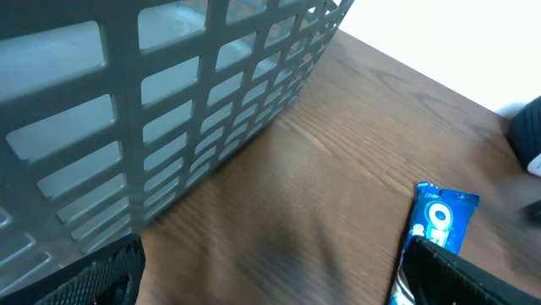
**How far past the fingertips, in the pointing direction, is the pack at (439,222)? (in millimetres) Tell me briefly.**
Close to 146mm.

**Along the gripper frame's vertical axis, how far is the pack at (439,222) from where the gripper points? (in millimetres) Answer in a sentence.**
Go 112mm down.

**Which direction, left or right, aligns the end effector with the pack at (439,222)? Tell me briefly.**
Right, judging by the image.

